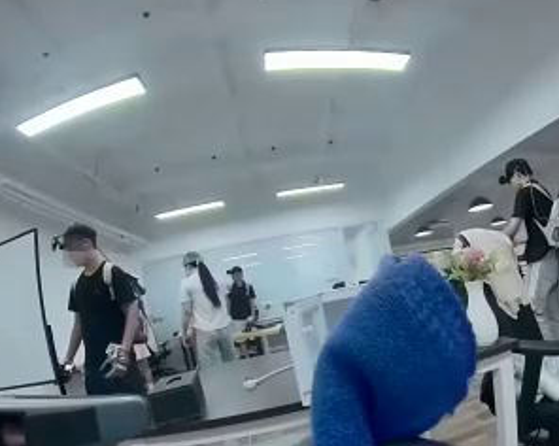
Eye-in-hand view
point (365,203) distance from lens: 5.90 m
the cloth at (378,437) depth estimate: 0.07 m
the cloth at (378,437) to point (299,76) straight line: 4.15 m
